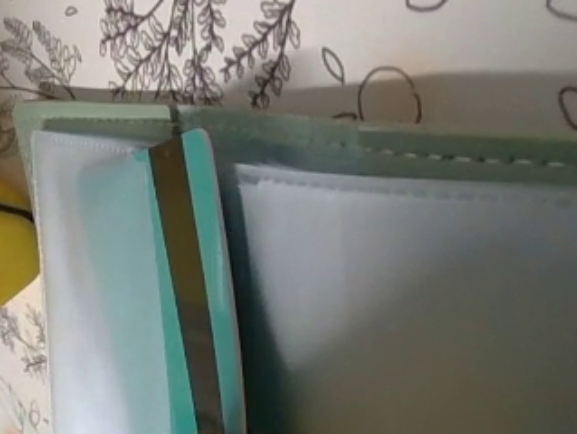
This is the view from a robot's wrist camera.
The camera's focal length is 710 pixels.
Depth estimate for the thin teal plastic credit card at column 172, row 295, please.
around 10.1 cm
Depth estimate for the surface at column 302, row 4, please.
around 8.8 cm
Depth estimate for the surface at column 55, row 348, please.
around 15.9 cm
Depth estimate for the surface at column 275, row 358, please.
around 9.5 cm
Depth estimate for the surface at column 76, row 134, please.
around 13.2 cm
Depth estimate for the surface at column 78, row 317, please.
around 14.3 cm
